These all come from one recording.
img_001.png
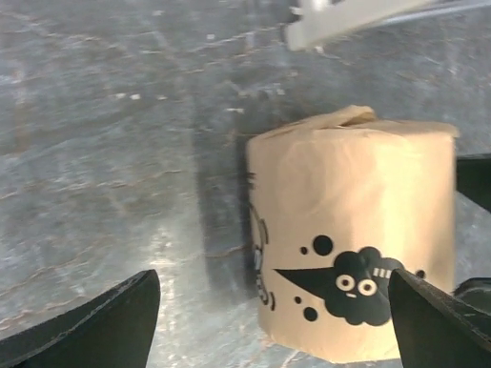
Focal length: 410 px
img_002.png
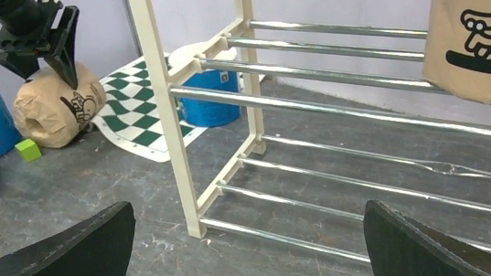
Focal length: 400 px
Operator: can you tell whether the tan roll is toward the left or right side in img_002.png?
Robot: left
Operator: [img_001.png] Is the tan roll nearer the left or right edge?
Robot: right
